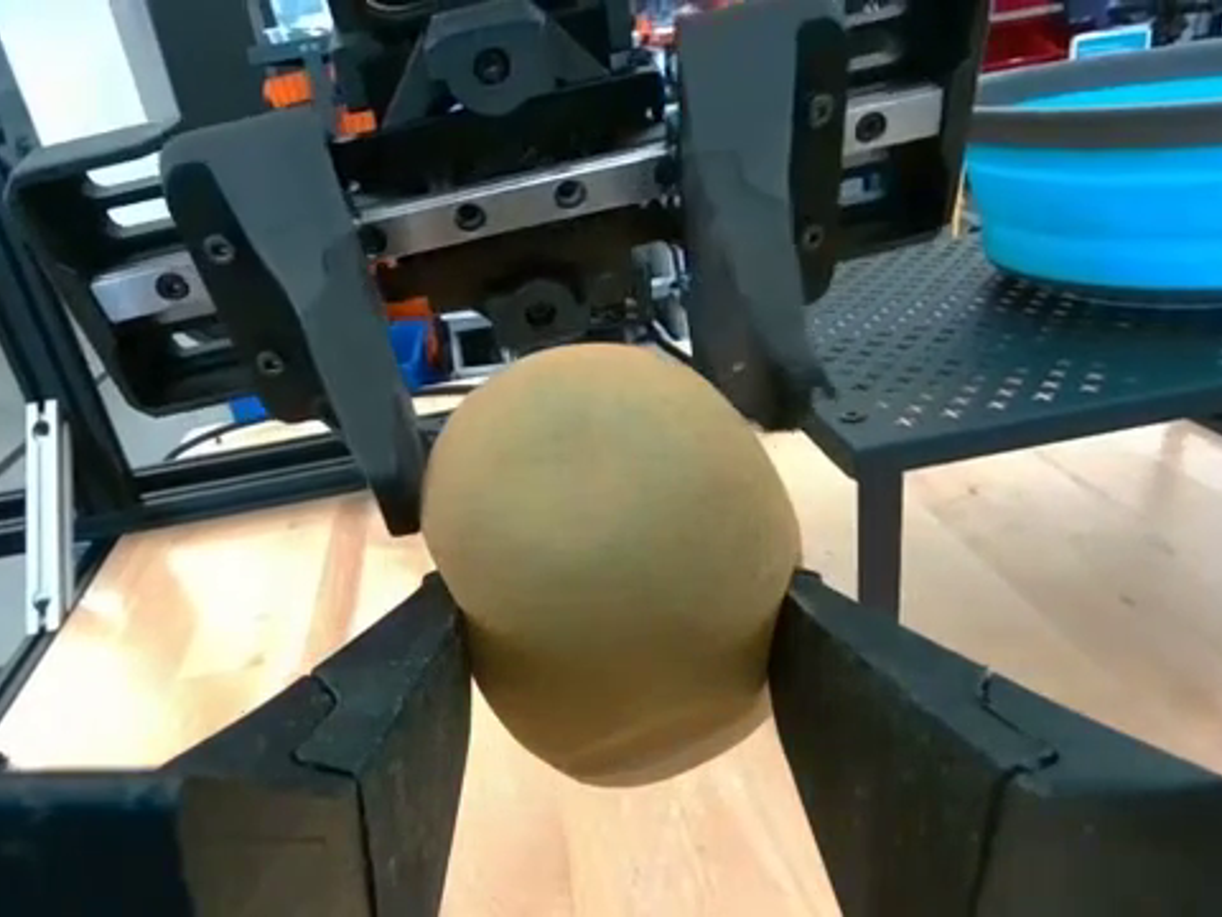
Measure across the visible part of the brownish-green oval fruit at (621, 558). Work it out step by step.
Real size ≈ 5.4 cm
Opposite edges: (549, 353), (694, 764)
Apparent size = sqrt((694 - 549)^2 + (764 - 353)^2) = 436 px
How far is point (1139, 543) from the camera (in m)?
0.433
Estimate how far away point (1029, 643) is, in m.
0.381
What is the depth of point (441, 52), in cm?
15.1
